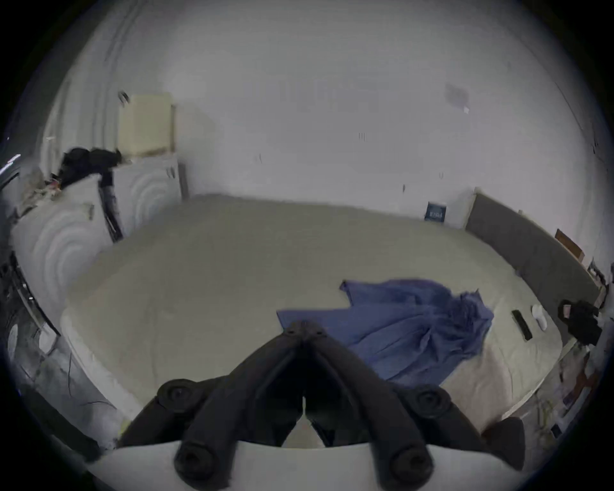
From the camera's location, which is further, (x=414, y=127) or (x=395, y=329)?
(x=414, y=127)

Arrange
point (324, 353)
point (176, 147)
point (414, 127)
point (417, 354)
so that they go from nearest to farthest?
point (324, 353) → point (417, 354) → point (414, 127) → point (176, 147)

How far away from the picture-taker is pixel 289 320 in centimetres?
36.0

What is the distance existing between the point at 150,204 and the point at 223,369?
1092 millimetres

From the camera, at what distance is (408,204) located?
109.8 centimetres

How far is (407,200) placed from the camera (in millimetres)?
1089

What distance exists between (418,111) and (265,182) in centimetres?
111.7

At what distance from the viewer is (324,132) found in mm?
954

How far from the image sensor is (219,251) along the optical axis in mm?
553

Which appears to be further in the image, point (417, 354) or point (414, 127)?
point (414, 127)

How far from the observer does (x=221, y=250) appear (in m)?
0.56

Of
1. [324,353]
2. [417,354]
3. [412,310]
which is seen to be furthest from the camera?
[412,310]

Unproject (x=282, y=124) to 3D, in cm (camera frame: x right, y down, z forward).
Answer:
(-15.1, -75.2, 95.1)

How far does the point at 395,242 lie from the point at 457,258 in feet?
1.05

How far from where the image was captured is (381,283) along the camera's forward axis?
476 millimetres

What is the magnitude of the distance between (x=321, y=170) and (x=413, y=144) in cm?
62.3

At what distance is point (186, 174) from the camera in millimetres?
1163

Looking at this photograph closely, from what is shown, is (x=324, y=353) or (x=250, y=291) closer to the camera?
(x=324, y=353)

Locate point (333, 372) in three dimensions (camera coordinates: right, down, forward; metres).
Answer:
(0.011, 0.053, 0.064)

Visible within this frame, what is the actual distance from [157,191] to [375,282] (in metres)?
1.28

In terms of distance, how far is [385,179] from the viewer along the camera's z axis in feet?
3.43

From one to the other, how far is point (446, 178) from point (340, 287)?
1.17 meters

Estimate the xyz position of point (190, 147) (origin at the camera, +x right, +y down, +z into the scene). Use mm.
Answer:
(-887, -746, 1055)
